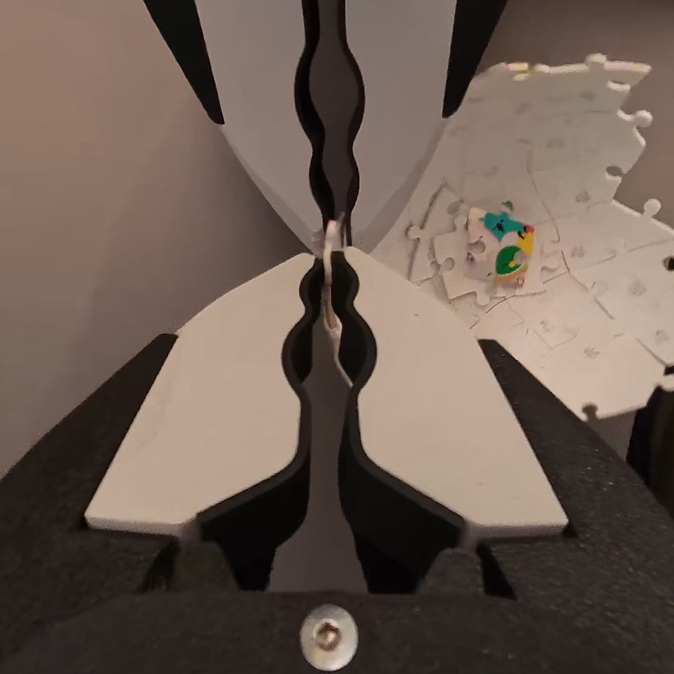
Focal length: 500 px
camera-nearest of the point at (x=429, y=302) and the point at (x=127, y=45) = the point at (x=429, y=302)
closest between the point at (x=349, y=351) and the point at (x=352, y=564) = the point at (x=349, y=351)
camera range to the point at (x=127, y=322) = 198 millimetres
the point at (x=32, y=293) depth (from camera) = 190 millimetres
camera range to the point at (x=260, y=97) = 125 millimetres
